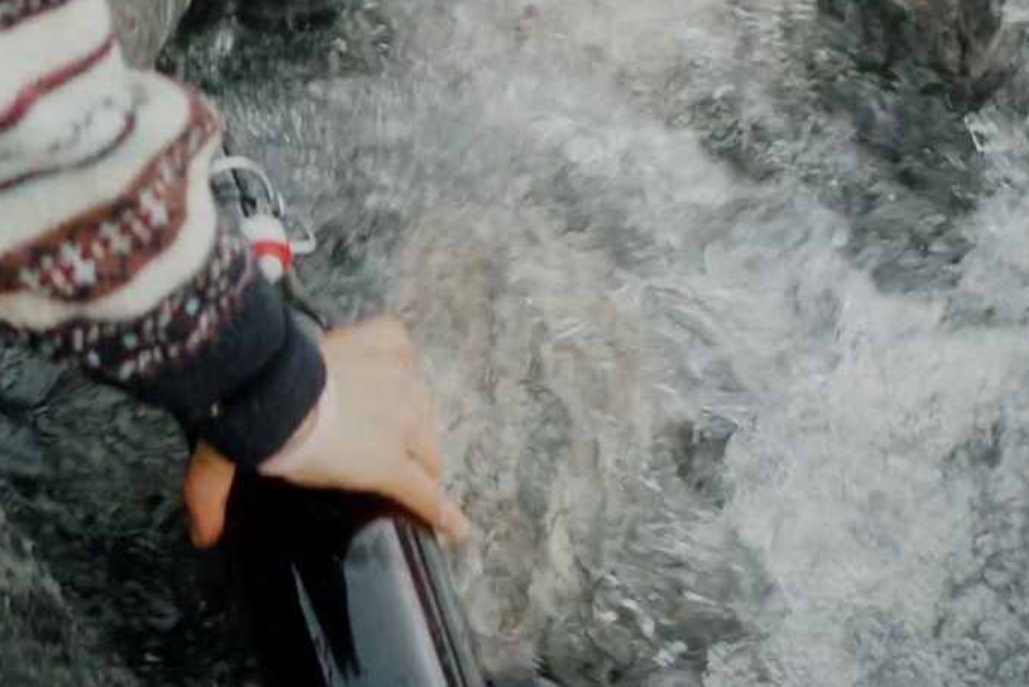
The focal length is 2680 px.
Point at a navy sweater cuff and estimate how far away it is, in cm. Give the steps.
Pixel: (266, 382)
Edges: (238, 465), (283, 298)
Apparent size = √((283 - 238)² + (465 - 298)²) = 173 px
True size ≈ 7.5 cm
Distance = focal length · true size / apparent size = 2680 · 7.5 / 173 = 116.2 cm
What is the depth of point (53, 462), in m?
1.501
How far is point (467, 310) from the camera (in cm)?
152.6
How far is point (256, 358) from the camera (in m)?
1.148
